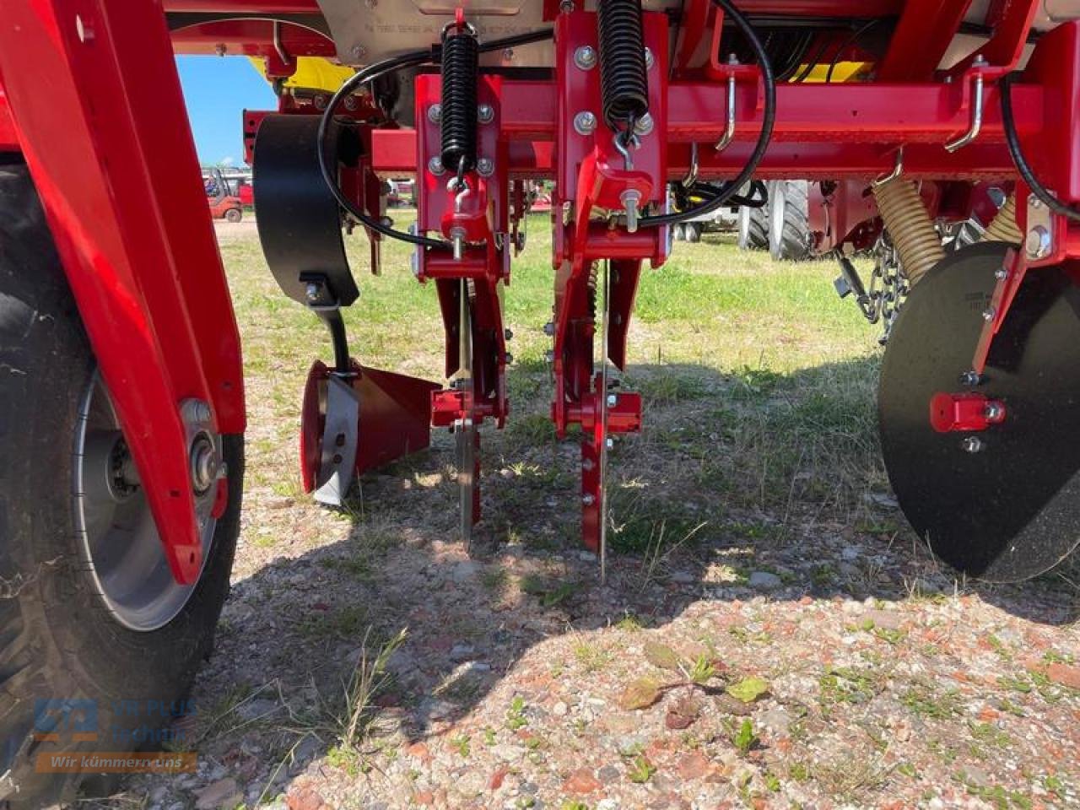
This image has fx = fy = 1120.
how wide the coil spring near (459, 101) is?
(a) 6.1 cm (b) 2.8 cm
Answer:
(a) 6.1 cm
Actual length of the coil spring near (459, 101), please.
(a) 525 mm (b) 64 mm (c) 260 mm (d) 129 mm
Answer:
(c) 260 mm
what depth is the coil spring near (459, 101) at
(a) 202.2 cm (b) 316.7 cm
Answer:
(a) 202.2 cm
